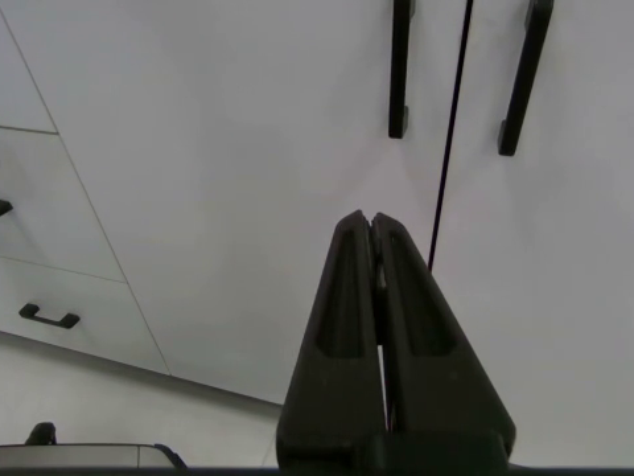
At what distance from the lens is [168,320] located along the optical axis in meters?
0.610

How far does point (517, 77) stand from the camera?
0.240 m

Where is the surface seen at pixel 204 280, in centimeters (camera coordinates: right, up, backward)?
(-13.3, -5.2, -52.1)

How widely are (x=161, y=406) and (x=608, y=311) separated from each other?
72.6 centimetres

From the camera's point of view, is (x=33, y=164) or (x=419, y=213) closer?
(x=419, y=213)

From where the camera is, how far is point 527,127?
27.6 centimetres

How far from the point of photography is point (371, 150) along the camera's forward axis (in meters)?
0.332

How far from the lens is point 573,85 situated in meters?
0.251

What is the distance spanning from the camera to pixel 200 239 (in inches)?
18.78

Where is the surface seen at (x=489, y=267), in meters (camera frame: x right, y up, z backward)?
(0.146, -0.026, -0.357)

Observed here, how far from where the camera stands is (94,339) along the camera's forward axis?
2.384ft

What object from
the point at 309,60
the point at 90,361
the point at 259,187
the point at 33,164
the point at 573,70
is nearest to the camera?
the point at 573,70

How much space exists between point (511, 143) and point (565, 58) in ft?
0.183

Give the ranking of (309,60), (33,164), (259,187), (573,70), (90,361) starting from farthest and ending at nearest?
(90,361)
(33,164)
(259,187)
(309,60)
(573,70)

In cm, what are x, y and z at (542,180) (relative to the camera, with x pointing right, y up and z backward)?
(15.9, 4.0, -29.5)

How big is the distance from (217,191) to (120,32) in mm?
152

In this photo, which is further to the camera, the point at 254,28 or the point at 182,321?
the point at 182,321

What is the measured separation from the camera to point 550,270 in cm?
33.7

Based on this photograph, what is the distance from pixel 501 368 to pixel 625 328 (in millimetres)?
124

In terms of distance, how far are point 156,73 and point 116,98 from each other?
0.058 metres

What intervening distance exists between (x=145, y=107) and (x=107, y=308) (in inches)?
14.65

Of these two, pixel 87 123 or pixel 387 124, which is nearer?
pixel 387 124

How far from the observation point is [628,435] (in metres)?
0.422
